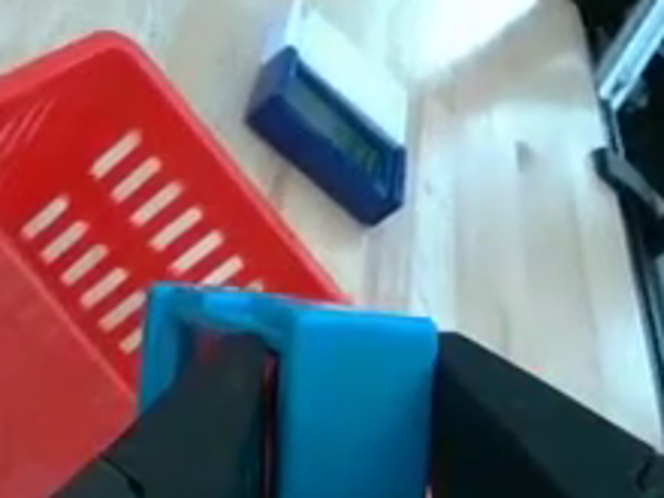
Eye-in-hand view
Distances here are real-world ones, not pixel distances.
what is distance between the spot at pixel (x=405, y=475) and the spot at pixel (x=399, y=98) 30 cm.
camera to the spot at pixel (x=179, y=179) distance pls 21 cm.
Who's farther from the camera here, the spot at pixel (x=381, y=303) or the spot at pixel (x=37, y=191)? The spot at pixel (x=381, y=303).
